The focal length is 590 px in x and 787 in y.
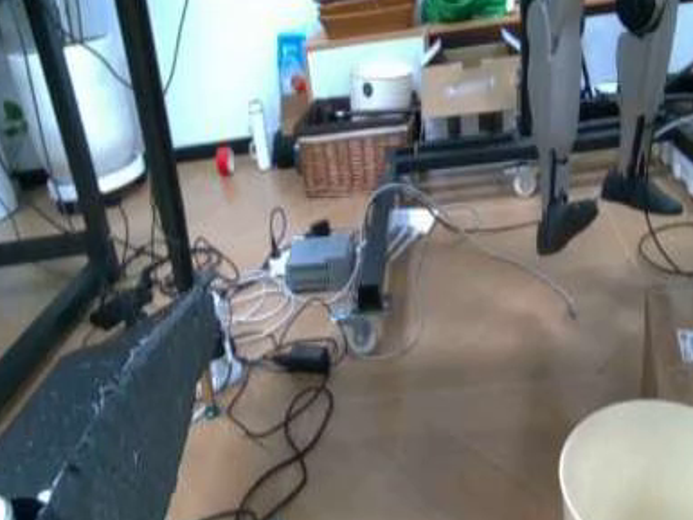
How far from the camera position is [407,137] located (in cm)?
207.0

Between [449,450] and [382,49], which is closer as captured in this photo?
[449,450]

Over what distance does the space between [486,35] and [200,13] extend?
126.8 cm

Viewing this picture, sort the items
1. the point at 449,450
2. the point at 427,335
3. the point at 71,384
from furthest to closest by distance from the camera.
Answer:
the point at 427,335, the point at 449,450, the point at 71,384

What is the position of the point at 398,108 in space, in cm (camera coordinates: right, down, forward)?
(19.6, -41.0, 211.4)

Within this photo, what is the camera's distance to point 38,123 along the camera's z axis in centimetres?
243.7

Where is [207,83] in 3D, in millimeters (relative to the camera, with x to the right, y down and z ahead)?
(-621, -602, 2751)

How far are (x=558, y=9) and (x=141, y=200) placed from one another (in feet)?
6.453

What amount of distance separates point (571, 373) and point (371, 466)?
451mm

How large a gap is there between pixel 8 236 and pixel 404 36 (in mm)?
1713

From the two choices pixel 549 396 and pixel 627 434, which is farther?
pixel 549 396

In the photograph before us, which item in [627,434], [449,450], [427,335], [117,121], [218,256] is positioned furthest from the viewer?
[117,121]

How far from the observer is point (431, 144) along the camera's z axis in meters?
1.994

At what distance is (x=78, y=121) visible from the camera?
1.802 metres

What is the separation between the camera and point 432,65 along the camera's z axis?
6.918 ft

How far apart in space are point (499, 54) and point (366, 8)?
0.533 meters

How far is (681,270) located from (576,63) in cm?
59.4

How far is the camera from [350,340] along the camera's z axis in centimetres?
136.7

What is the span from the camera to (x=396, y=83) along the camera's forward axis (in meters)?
2.081

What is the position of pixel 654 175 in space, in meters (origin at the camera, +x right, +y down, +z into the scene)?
(1.046, -0.217, 1.882)

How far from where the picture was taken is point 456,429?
43.87 inches

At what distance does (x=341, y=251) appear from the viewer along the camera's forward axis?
5.383ft

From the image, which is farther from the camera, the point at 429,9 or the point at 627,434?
the point at 429,9
